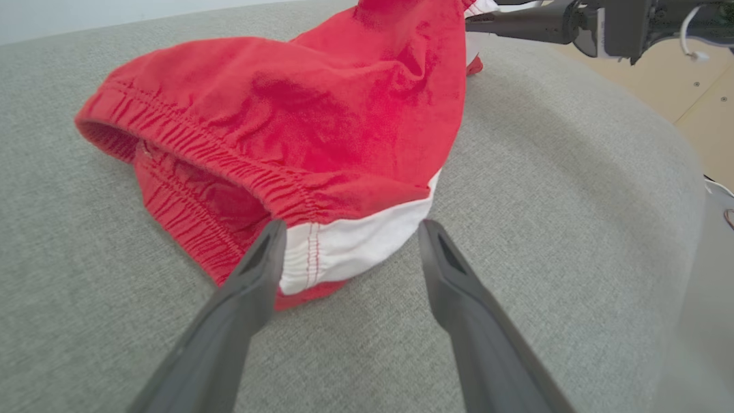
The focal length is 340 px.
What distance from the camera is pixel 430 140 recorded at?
0.170 meters

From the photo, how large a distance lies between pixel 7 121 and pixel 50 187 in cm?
6.2

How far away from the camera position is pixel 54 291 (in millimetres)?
108

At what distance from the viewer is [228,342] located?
0.226 ft

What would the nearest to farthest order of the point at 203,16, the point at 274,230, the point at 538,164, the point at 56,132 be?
1. the point at 274,230
2. the point at 56,132
3. the point at 538,164
4. the point at 203,16

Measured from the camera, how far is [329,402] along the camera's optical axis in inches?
4.54

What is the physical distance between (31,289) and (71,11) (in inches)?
14.93

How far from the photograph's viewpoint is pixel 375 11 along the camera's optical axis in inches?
8.37

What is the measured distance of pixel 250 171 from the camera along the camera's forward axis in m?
0.114

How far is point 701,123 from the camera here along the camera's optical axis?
882mm

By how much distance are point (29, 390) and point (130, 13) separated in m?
0.431

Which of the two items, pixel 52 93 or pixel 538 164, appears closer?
pixel 52 93

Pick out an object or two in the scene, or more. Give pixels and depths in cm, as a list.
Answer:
- elastic waistband (198, 147): 11.8 cm

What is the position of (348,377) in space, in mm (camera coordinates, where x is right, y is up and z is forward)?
(-7, -62, 122)

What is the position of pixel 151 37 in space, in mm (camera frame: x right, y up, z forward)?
(-163, 128, 234)

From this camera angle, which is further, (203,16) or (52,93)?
(203,16)

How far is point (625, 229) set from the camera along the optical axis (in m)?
0.228

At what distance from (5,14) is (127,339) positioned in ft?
1.327
